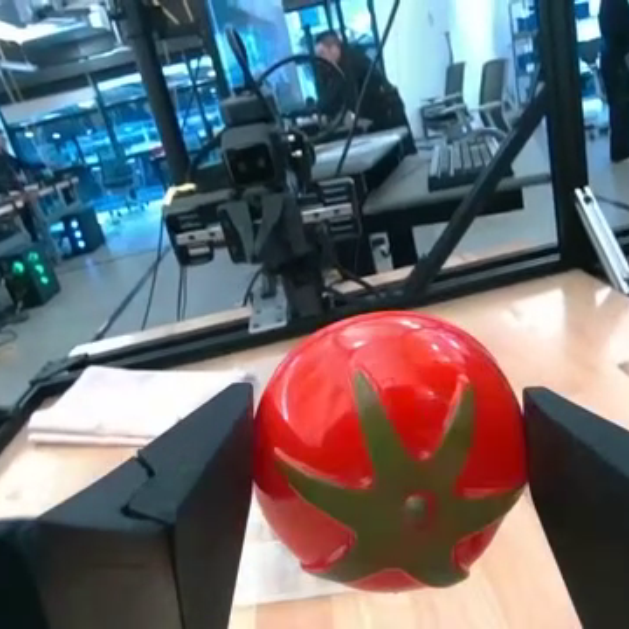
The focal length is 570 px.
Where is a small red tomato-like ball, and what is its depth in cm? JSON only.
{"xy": [388, 418], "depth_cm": 9.3}
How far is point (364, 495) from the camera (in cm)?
9.3
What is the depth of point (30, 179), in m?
4.78
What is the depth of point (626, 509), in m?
0.07
